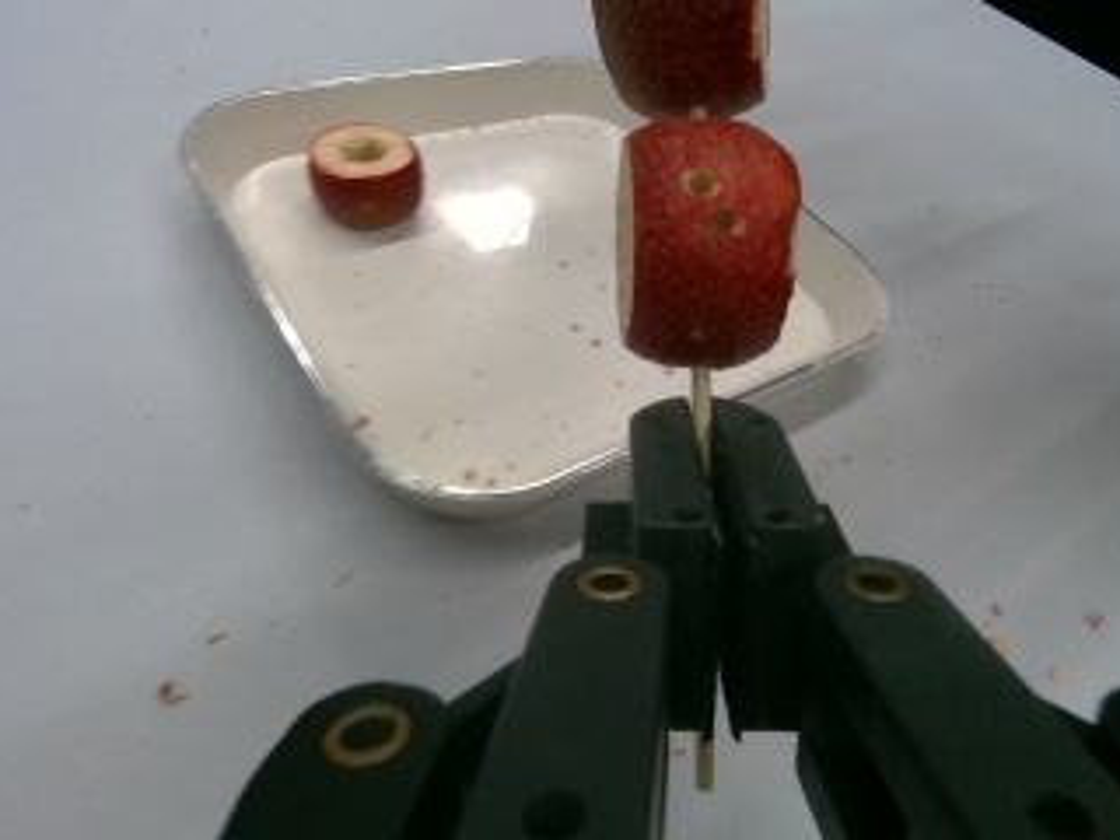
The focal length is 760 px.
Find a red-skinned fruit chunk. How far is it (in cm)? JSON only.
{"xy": [708, 176], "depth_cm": 8.2}
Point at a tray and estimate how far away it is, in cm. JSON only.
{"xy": [446, 320], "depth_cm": 18.8}
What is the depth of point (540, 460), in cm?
16.7
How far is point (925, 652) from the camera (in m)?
0.061
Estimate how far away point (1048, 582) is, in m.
0.177
